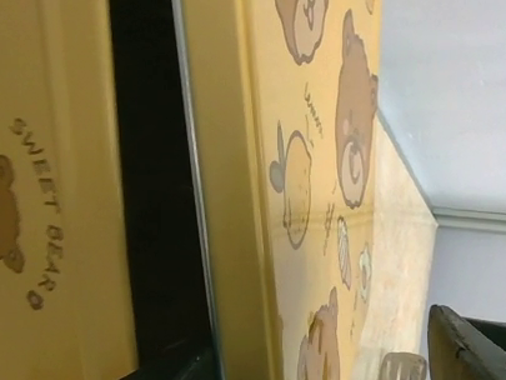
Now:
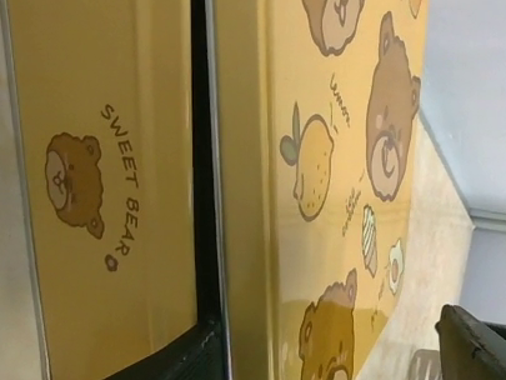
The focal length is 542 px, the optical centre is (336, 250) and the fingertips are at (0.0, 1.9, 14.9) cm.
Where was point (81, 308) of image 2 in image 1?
[5, 352]
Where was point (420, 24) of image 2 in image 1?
[375, 19]
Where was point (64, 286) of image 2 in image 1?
out of view
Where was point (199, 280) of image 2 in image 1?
[135, 318]
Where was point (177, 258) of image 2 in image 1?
[109, 292]
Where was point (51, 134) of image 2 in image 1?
out of view
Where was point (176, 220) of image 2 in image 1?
[105, 249]
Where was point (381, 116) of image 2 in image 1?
[347, 121]
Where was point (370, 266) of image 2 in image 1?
[346, 280]
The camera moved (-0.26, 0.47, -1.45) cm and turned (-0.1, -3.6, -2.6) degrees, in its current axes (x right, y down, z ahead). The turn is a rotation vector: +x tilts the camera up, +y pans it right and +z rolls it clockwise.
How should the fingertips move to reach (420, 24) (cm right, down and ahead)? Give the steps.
In image 1: (375, 19)
Lens distortion: small
Without the rotation = (375, 19) rotated by (0.1, 3.6, 2.6) degrees = (420, 19)
Disparity in y = 19 − 24 = -5 px, too small to triangulate
Estimated depth ≈ 25.3 cm
Right of the camera = (x − centre x) × depth / focal length = (420 − 336) × 25.3 / 542 = 3.9 cm
Down from the camera = (y − centre y) × depth / focal length = (24 − 250) × 25.3 / 542 = -10.5 cm
Offset = (right, down, depth) − fingertips = (3.9, -10.5, 25.3) − (0.0, 1.9, 14.9) = (3.9, -12.4, 10.4) cm
Between the fingers? no
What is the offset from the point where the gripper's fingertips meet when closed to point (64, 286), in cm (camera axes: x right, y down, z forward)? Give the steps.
In image 1: out of view, so can't triangulate
Estimated depth ≈ 15.1 cm
Right of the camera = (x − centre x) × depth / focal length = (64 − 336) × 15.1 / 542 = -7.6 cm
Down from the camera = (y − centre y) × depth / focal length = (286 − 250) × 15.1 / 542 = 1.0 cm
Offset = (right, down, depth) − fingertips = (-7.6, 1.0, 15.1) − (0.0, 1.9, 14.9) = (-7.6, -0.9, 0.2) cm
Between the fingers? no
